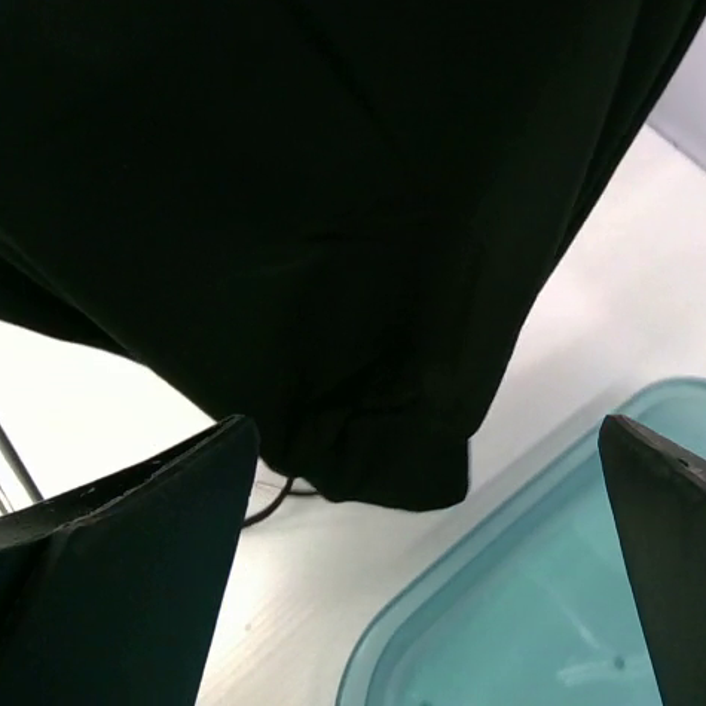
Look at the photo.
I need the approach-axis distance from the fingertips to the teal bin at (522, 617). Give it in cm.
Around 4 centimetres to go.
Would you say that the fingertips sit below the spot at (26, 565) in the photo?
No.
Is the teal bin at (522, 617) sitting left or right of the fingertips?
For the teal bin at (522, 617), it's right.
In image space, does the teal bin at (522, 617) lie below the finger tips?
Yes.
